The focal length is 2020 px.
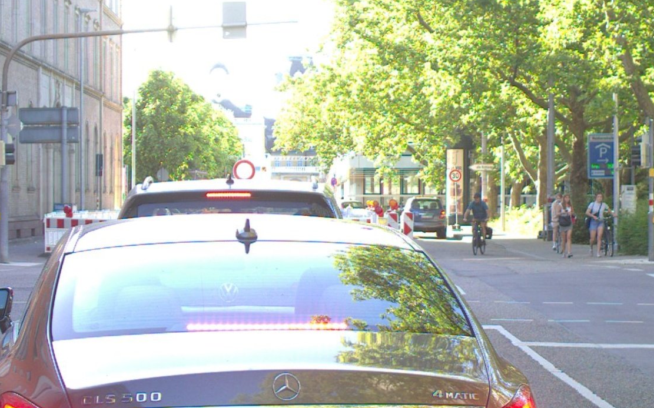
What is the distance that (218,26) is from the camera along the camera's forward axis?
157 ft

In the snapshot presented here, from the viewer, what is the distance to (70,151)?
69811 mm

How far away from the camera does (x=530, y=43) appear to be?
66071 millimetres

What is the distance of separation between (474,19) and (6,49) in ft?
55.4

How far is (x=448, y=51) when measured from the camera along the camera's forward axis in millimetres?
71720

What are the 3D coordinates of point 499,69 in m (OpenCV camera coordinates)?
(5.85, -4.53, 68.40)

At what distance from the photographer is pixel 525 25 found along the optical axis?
6599 centimetres

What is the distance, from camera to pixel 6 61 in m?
56.7

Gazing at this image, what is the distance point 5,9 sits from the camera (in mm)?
56710

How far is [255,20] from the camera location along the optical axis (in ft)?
157

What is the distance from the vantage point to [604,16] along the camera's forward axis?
173 feet

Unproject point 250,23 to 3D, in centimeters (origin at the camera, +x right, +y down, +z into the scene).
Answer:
(-181, -426, 4784)

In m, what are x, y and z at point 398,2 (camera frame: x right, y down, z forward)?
(2.52, -7.10, 71.30)
